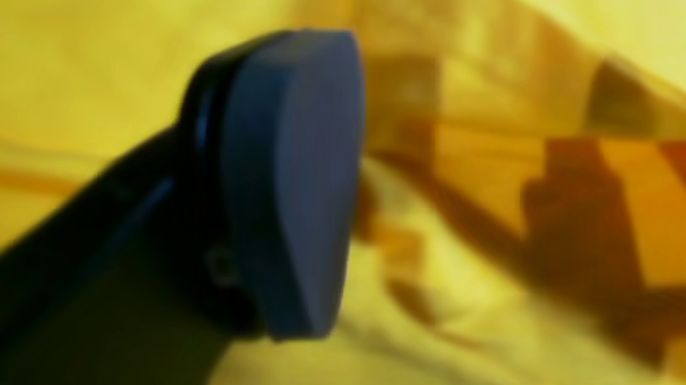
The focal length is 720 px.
1. What is the distance between the camera and the point at column 259, row 292?
3.7 in
2. What is the distance between the camera and the point at column 87, row 38?
8.1 in
3. What is the distance between the camera and the point at column 268, row 178?
3.3 in
4. What is the distance between the camera and the point at column 557, row 104?
8.3 in
5. What is the distance between the camera and the point at column 608, row 359?
7.7 in
